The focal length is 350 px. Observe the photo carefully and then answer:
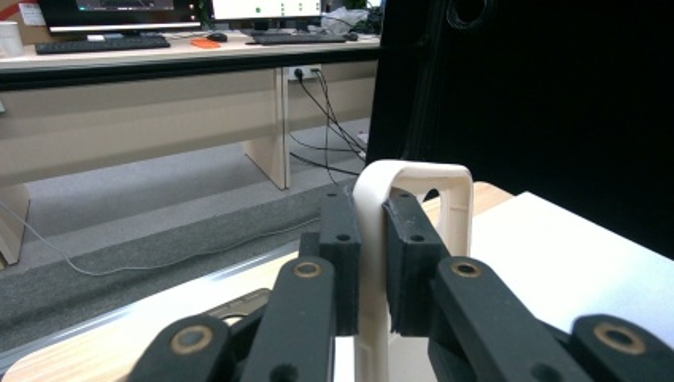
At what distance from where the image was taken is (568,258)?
0.498 meters

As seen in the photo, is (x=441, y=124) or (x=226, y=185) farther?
(x=226, y=185)

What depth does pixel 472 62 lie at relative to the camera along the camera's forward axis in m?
1.261

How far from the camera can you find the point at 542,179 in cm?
114.0

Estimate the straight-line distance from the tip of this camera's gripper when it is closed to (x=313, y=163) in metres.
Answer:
2.072

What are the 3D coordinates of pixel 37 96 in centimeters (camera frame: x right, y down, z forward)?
(-102.8, -32.6, 117.5)

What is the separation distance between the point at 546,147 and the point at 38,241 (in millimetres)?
2066

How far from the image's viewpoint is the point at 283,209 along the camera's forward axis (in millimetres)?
1758

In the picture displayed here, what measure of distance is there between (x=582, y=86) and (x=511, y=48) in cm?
26.2

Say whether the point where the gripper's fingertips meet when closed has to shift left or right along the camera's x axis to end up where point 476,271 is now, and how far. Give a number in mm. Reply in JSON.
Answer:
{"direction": "right", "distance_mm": 19}

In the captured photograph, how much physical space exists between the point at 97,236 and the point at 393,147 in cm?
141.4

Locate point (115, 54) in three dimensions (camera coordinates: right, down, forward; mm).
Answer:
(-794, -489, 1226)

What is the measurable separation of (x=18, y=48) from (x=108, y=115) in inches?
13.67

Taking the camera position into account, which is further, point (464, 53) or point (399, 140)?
point (399, 140)

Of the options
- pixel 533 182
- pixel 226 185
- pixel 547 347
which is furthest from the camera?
pixel 226 185

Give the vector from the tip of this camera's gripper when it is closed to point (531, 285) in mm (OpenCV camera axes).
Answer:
(249, 117, 341)

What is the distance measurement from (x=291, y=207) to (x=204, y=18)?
40.33 inches

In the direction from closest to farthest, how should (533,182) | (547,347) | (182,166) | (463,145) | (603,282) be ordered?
(547,347) < (603,282) < (533,182) < (463,145) < (182,166)

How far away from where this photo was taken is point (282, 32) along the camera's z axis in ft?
5.751

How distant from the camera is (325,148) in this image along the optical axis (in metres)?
2.296

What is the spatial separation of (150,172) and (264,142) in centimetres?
74.3

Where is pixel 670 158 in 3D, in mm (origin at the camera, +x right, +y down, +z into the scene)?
(827, -82, 851)

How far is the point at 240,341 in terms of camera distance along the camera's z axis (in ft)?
0.207

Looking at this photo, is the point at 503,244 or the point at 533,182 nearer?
the point at 503,244

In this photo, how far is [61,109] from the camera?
122.6 cm

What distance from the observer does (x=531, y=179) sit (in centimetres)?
117.3

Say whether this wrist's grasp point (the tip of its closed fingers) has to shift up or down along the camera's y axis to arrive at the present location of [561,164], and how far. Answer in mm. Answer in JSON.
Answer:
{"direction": "up", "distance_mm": 91}
